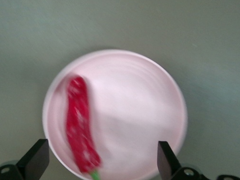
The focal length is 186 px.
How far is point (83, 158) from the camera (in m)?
0.259
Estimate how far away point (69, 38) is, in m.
0.268
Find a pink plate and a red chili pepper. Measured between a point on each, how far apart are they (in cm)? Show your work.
Pink plate: pixel (141, 108), depth ≈ 28.1 cm
Red chili pepper: pixel (80, 122), depth ≈ 25.5 cm
Difference across the image ≈ 8.9 cm
Depth difference = 28.1 - 25.5 = 2.6 cm
Total distance = √(difference across the image² + depth difference²) = √(8.9² + 2.6²) = 9.3 cm
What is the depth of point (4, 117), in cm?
28.2
